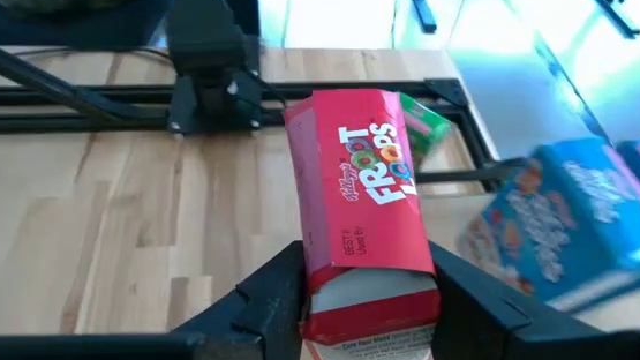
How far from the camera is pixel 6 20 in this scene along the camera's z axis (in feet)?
3.534

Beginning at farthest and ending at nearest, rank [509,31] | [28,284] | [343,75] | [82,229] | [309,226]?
[509,31] → [343,75] → [82,229] → [28,284] → [309,226]

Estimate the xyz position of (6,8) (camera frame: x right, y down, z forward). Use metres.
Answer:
(-0.905, -0.493, 1.106)

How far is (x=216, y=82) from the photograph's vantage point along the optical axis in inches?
19.15

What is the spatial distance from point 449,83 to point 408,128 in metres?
0.252

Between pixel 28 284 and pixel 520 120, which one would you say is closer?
pixel 28 284

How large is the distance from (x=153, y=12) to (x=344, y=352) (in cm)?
130.3

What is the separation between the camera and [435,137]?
1.311 feet

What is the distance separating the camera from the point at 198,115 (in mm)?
521

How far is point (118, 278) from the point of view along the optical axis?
1.343 feet

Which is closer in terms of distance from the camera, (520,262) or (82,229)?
(520,262)

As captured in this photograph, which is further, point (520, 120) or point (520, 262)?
point (520, 120)

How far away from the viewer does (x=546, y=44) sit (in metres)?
2.278

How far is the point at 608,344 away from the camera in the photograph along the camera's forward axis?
3.8 centimetres

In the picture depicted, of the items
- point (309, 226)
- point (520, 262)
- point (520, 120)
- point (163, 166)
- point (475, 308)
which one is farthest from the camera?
point (520, 120)

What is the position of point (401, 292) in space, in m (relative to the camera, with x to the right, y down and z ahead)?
(0.019, 0.026, 0.084)

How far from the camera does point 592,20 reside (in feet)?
8.120

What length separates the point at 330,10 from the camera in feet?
7.243

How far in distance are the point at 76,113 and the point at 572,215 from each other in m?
0.581

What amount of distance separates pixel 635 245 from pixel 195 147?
1.596ft

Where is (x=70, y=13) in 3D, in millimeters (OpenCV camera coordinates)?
(-733, -490, 1121)

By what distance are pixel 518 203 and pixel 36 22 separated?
1350mm

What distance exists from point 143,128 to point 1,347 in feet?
1.804
